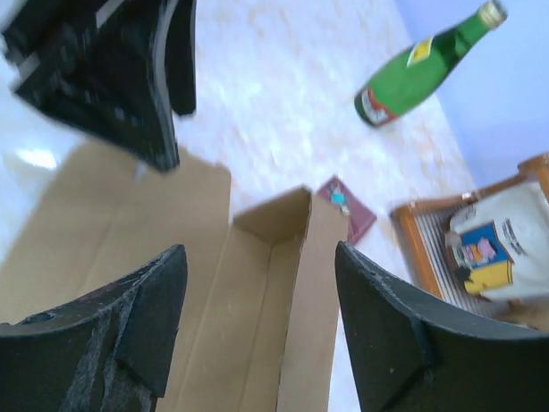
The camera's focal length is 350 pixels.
nearer of point (91, 37) and point (322, 391)	point (91, 37)
point (60, 269) / point (322, 391) distance	191 mm
point (282, 248) / point (91, 37) distance	229 mm
